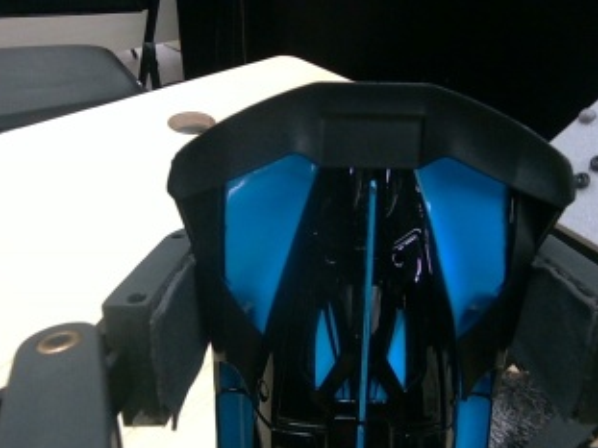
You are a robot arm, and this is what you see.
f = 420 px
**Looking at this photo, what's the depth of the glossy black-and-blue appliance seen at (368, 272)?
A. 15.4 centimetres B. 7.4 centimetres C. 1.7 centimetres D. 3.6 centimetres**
B

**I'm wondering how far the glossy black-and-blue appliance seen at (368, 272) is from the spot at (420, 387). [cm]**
2.4 centimetres

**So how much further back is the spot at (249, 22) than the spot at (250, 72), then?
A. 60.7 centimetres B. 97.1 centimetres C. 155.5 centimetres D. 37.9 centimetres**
B

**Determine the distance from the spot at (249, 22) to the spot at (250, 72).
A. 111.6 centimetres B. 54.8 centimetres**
A

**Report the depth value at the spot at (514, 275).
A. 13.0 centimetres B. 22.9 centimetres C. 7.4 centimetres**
C

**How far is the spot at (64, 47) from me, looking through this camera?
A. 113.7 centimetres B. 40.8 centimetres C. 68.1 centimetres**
A

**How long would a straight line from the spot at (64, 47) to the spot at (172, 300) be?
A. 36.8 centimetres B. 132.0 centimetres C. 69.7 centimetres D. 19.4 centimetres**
B

